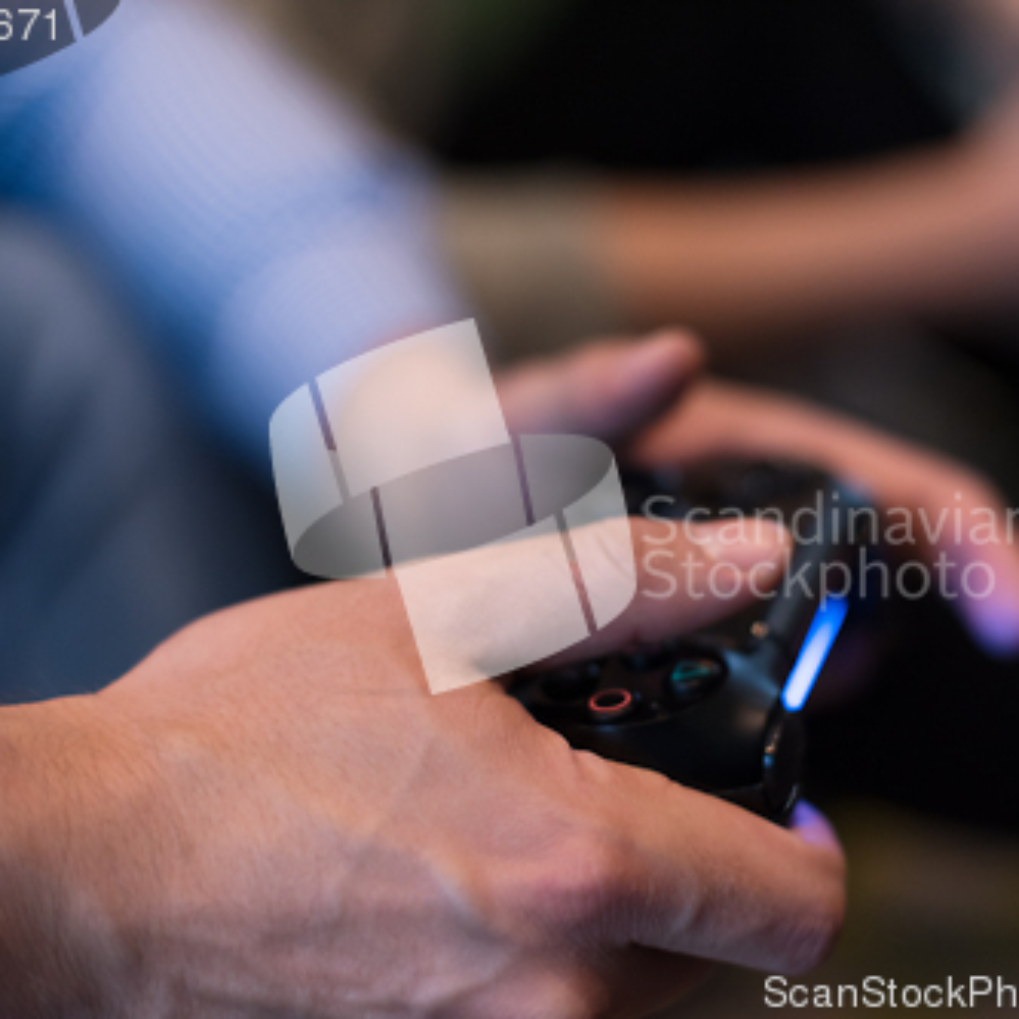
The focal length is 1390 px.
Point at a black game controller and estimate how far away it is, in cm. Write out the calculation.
Location: (729, 662)
Endpoints: (653, 769), (818, 472)
Apparent size = sqrt((818 - 653)**2 + (769 - 472)**2) = 340 px
Actual size ~ 7.5 cm
Depth = focal length * actual size / apparent size = 1390 * 7.5 / 340 = 30.7 cm
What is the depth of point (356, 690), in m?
0.281
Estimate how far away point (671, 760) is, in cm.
29.3
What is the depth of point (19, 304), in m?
0.391
